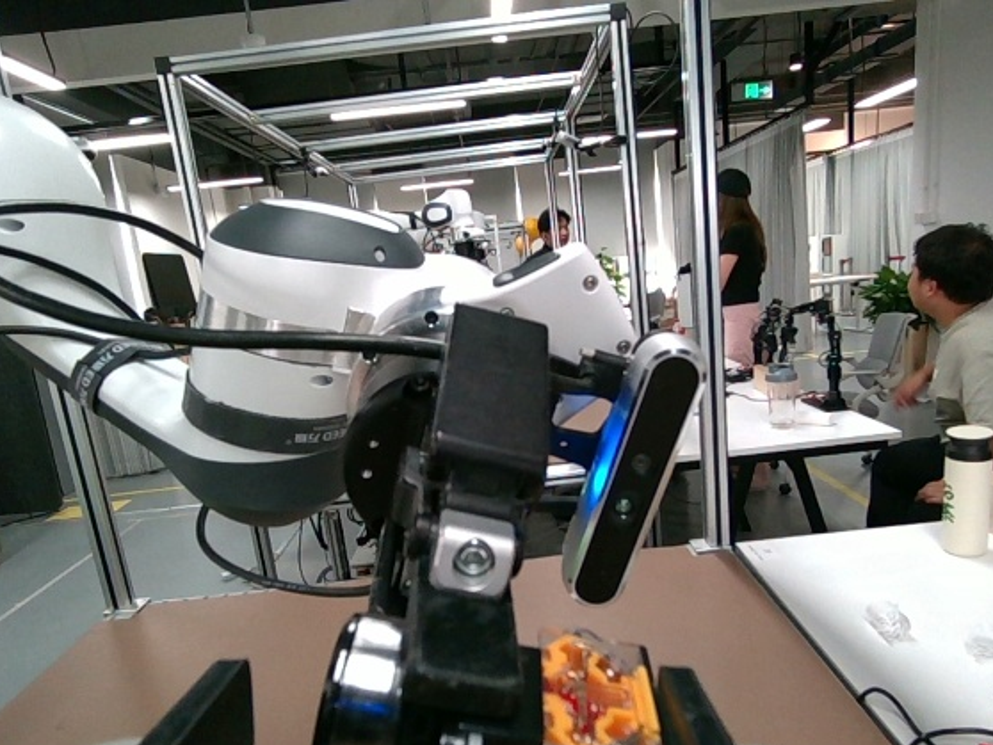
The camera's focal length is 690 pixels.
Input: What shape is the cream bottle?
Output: It is a tall, upright cylinder.
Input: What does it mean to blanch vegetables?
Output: boil briefly, then cool in ice water
Input: You're trying to reach the spot located at (600,710). Move left or right?
Output: Right
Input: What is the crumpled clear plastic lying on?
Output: the white table on the right
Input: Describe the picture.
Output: A white robot arm with a camera and black gripper parts stands in a workspace with metal frames, tables and a few people in the background.
